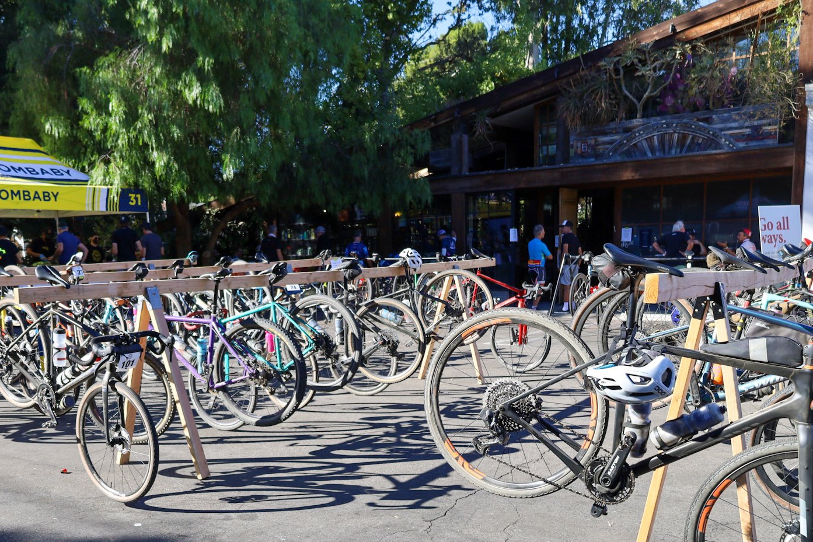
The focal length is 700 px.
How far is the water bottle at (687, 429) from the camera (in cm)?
238.5
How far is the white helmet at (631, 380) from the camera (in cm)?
239.3
